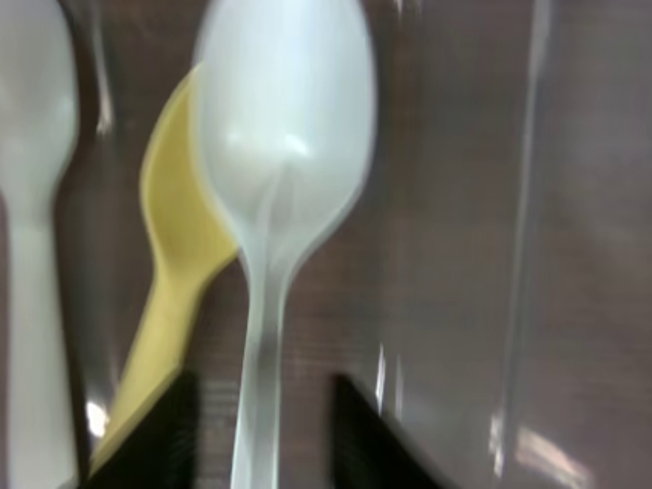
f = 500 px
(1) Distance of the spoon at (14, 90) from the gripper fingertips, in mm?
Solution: 99mm.
